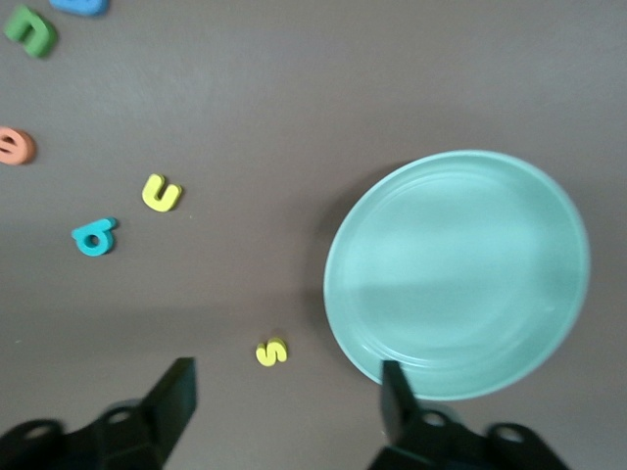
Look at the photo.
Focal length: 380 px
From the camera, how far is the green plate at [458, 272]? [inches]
11.9 inches
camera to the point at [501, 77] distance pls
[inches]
10.8 inches
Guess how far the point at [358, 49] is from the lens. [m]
0.267 metres
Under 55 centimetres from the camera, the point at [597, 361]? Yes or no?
Yes
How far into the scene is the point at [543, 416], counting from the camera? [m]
0.344 metres
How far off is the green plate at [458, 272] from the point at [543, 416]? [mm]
171 millimetres
